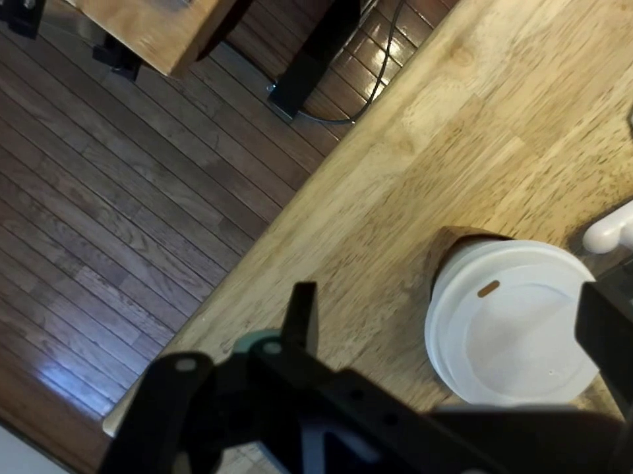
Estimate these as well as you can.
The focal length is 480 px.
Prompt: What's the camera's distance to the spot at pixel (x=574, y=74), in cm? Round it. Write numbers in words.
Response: Thirty centimetres

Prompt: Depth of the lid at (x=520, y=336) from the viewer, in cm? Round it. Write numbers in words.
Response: Twenty-two centimetres

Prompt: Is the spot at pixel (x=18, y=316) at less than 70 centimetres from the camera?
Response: No

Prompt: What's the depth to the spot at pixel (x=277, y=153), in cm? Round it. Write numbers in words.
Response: One hundred thirty centimetres

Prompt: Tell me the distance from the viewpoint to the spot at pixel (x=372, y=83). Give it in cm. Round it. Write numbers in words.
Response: One hundred twenty-two centimetres

